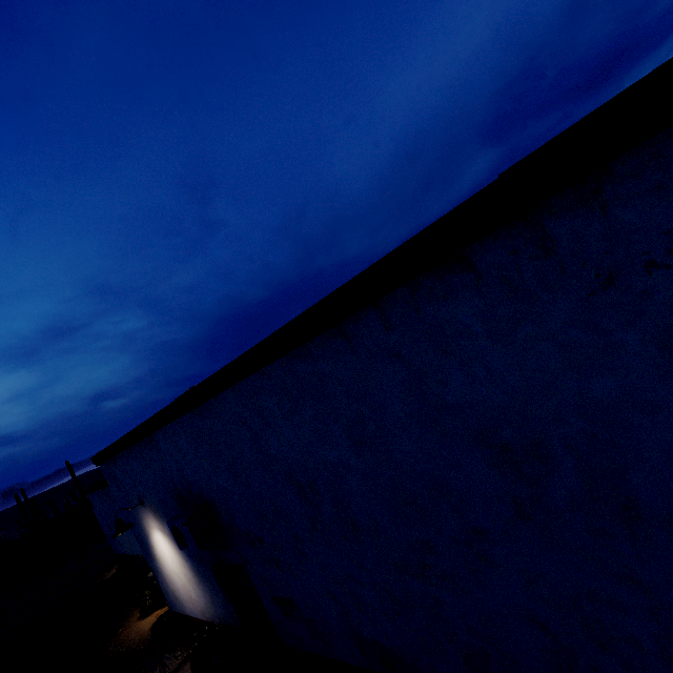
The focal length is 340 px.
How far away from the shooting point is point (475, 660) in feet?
10.7

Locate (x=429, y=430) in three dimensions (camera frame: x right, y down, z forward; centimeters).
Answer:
(80, 81, 288)

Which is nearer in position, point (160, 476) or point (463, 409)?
point (463, 409)

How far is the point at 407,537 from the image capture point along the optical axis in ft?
11.0

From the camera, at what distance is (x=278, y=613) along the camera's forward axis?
208 inches

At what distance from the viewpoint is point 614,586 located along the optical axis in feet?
7.79

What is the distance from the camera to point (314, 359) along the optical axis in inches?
134

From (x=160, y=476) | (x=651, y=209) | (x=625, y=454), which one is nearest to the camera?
(x=651, y=209)

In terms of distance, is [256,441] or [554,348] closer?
[554,348]

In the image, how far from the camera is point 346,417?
3381 mm

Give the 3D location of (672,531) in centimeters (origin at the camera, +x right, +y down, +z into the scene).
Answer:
(209, 122, 210)

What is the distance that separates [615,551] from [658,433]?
37.2 inches

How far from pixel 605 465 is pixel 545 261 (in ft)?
4.59

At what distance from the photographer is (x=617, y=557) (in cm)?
231

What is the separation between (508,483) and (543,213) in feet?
6.46

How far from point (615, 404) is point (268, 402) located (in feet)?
10.5

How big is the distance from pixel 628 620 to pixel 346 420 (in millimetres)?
2500

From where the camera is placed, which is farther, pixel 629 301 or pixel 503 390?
pixel 503 390

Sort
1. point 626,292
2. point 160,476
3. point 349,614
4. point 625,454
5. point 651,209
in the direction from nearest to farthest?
point 651,209 < point 626,292 < point 625,454 < point 349,614 < point 160,476

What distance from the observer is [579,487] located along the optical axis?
2330mm

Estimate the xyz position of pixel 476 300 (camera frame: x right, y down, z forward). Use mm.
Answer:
(996, -257, 2387)

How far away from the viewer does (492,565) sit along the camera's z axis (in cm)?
288

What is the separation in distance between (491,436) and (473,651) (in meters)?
2.37
